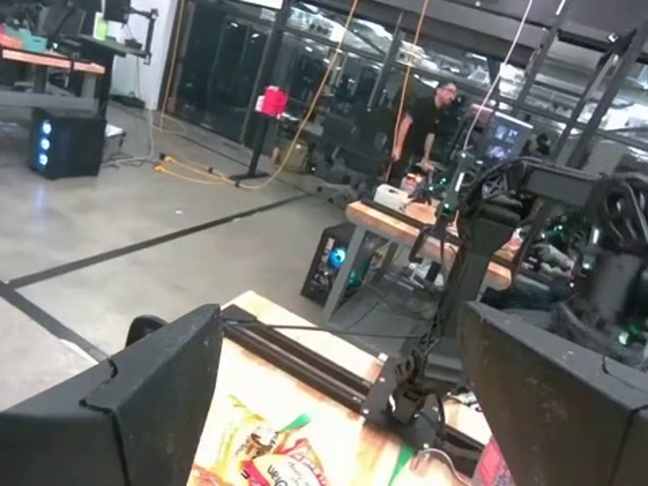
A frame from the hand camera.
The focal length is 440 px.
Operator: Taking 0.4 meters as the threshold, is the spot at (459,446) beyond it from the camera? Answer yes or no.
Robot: Yes
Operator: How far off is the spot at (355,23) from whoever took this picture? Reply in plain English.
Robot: The spot at (355,23) has a depth from the camera of 4.67 meters.
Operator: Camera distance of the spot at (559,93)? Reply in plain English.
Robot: The distance from the camera to the spot at (559,93) is 3.83 meters.
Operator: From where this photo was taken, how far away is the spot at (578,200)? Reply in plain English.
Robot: From where the picture was taken, the spot at (578,200) is about 0.47 meters away.
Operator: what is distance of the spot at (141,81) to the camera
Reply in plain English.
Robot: From where the picture was taken, the spot at (141,81) is about 5.28 meters away.
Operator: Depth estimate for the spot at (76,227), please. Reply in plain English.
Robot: Relative to the camera, the spot at (76,227) sits at a depth of 2.80 meters.
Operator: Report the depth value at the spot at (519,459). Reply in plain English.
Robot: From the viewpoint of this photo, the spot at (519,459) is 0.08 meters away.
